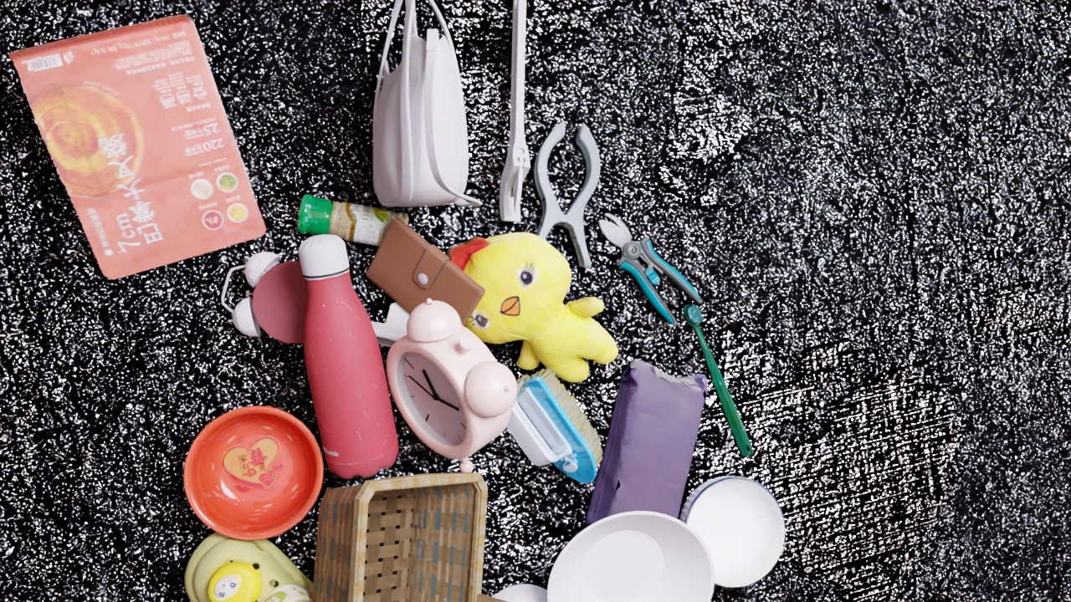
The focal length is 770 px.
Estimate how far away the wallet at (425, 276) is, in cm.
78.7
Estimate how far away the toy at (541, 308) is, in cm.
81.0
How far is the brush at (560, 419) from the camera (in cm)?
81.2
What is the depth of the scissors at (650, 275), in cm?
87.5
